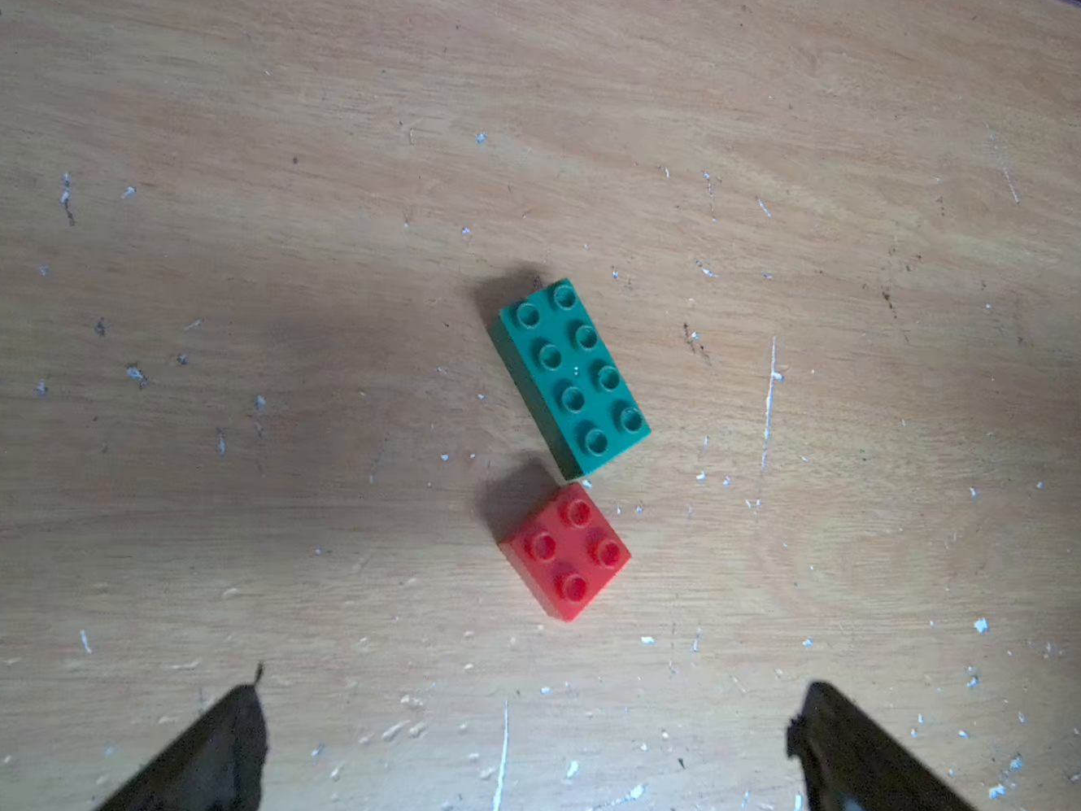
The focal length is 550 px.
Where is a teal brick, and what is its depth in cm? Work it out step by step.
Pixel: (547, 338)
Opposite edges: (526, 298), (610, 459)
Apparent size = √((610 - 526)² + (459 - 298)²) = 182 px
True size ≈ 6.2 cm
Distance from the camera = focal length × true size / apparent size = 550 × 6.2 / 182 = 18.7 cm
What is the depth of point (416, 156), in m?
0.223
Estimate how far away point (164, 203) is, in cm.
19.1
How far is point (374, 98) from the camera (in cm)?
22.3
